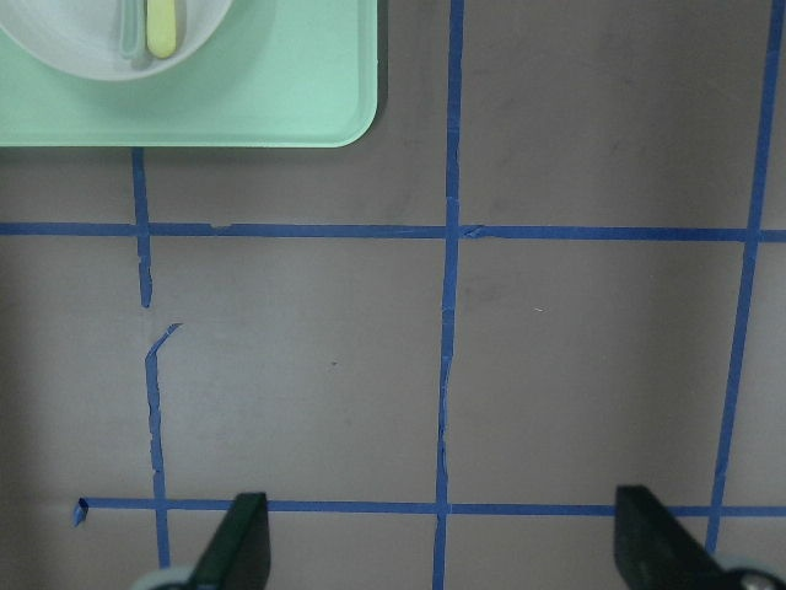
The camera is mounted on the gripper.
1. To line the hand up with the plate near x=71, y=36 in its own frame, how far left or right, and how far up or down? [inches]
Go 10.0 inches to the left and 8.8 inches up.
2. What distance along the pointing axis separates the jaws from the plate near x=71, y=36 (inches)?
Approximately 11.1 inches.
